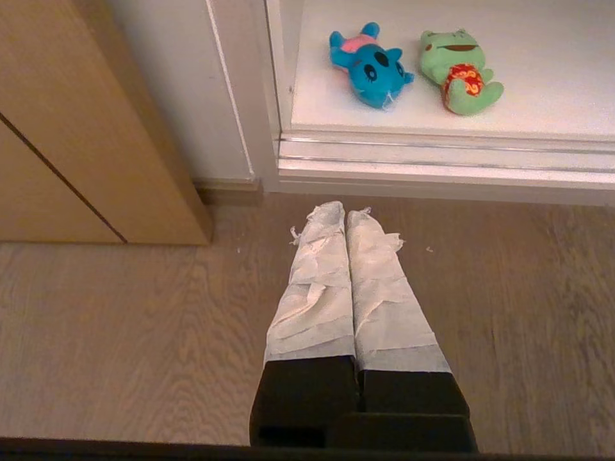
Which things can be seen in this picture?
There are two soft toys, one blue and one green, on a white ledge, along with a wooden panel, a wood-look floor and a gripper with taped fingers.
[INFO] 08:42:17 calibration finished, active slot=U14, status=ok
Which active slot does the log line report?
U14
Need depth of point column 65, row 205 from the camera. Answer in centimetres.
64.9 centimeters
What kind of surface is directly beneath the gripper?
It is a brown floor with a wood-grain look.
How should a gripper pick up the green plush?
Close gently around its soft body and lift it without pulling on its limbs.
